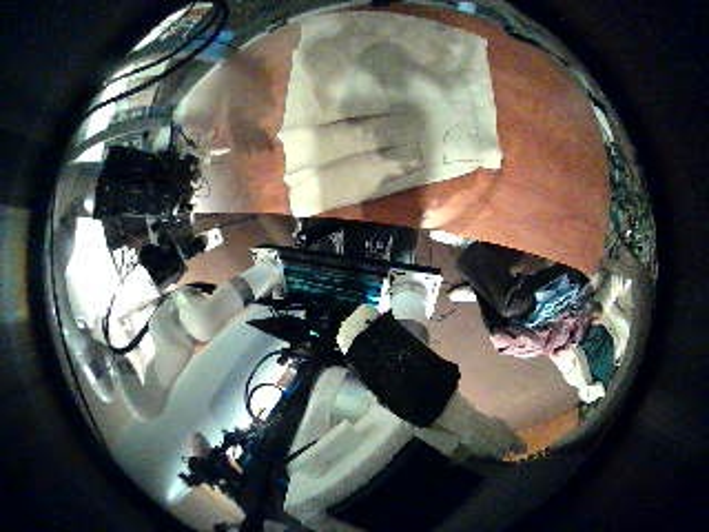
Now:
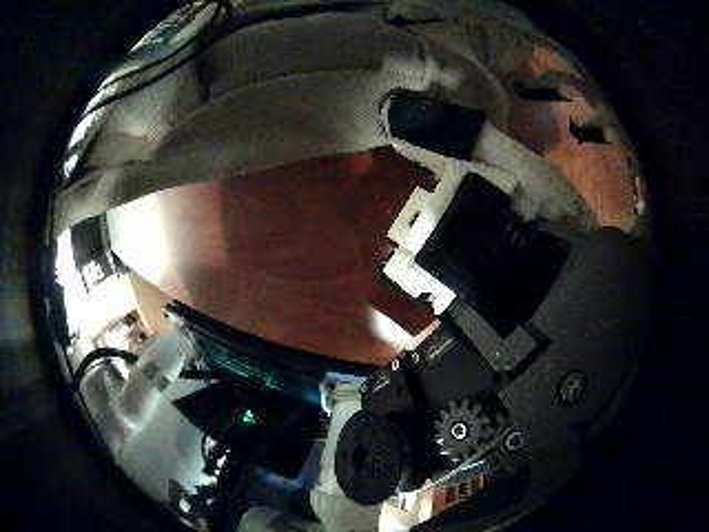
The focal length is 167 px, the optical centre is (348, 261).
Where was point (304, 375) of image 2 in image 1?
[371, 275]
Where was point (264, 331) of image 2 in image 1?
[374, 216]
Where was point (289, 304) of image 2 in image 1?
[391, 199]
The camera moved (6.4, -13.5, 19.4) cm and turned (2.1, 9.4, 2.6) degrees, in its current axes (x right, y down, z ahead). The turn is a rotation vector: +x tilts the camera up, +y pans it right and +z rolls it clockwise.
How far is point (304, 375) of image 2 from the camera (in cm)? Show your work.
Same point in image 1: (371, 275)
Lens distortion: too large to triangulate
Depth ≈ 23.3 cm
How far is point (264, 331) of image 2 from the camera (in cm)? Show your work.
Same point in image 1: (374, 216)
Lens distortion: too large to triangulate
Depth ≈ 12.4 cm
